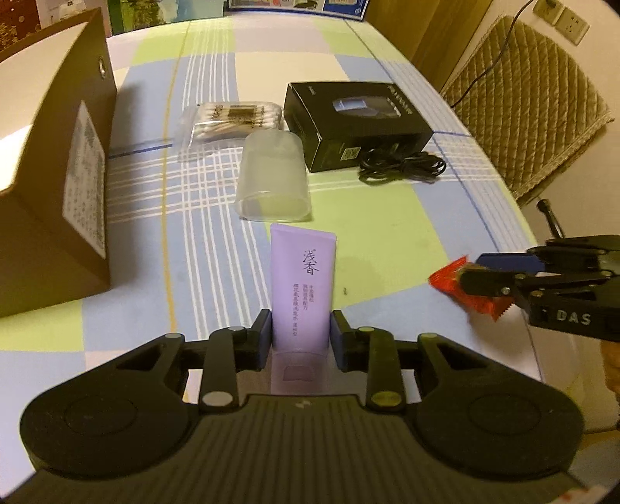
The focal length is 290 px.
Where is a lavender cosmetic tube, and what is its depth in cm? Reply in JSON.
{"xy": [315, 271], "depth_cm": 14.0}
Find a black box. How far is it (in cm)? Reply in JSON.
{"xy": [339, 121], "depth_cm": 21.8}
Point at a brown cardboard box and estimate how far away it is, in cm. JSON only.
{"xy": [57, 252], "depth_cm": 10.8}
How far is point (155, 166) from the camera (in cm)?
21.8
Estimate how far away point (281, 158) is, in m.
0.218
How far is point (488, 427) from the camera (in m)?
0.043
